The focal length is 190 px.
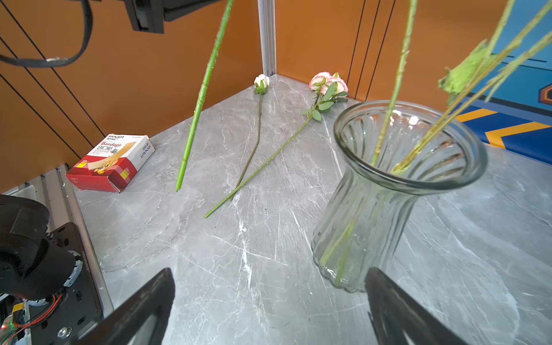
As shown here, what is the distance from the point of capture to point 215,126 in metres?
0.561

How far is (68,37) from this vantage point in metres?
0.405

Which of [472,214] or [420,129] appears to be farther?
[472,214]

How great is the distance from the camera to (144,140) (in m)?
0.468

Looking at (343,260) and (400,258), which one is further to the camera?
(400,258)

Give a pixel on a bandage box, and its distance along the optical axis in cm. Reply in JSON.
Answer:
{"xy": [113, 161], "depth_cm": 41.7}

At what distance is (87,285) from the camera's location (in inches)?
11.25

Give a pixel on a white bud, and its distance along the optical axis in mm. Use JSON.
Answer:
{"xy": [262, 81], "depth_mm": 654}

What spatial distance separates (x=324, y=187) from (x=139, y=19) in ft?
1.154

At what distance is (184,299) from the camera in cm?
27.2

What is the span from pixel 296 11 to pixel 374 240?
0.711 metres

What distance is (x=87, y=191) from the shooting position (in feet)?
1.385

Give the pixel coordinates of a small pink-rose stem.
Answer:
[328, 83]

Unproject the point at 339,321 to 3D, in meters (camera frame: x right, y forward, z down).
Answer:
(0.090, 0.245, 0.184)

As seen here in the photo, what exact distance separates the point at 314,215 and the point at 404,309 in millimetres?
284

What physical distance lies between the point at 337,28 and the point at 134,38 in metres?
0.557

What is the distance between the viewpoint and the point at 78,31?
411 millimetres

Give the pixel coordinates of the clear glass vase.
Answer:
(373, 209)

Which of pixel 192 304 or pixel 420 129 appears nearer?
pixel 420 129

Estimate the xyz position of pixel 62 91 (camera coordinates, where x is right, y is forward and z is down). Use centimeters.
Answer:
(-46.3, 43.4, -15.7)

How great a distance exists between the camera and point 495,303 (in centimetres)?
24.8
